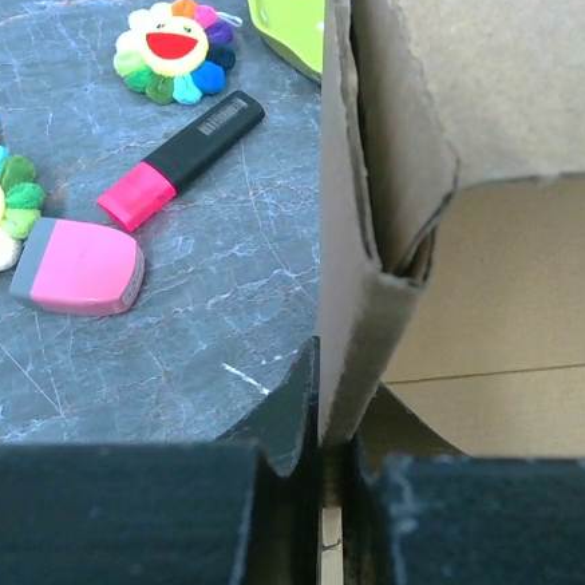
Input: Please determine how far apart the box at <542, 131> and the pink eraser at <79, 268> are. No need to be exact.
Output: 24 cm
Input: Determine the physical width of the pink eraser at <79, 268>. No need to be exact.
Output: 6 cm
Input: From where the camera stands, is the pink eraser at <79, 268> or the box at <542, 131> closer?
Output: the box
